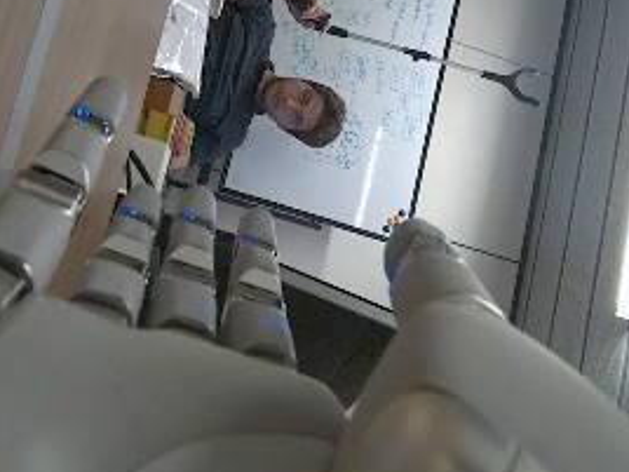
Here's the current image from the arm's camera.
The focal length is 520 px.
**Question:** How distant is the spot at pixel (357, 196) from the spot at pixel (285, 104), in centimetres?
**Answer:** About 67.0 centimetres, straight-line.

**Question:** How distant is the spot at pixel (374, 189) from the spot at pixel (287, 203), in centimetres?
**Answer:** About 35.5 centimetres, straight-line.

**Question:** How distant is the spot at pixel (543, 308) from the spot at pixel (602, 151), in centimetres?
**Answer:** About 62.9 centimetres, straight-line.

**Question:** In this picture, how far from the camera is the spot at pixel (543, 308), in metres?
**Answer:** It's roughly 2.243 metres from the lens.

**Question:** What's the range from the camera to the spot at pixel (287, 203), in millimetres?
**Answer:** Its depth is about 2006 millimetres.

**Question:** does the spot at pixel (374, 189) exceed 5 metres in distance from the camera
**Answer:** Nope.

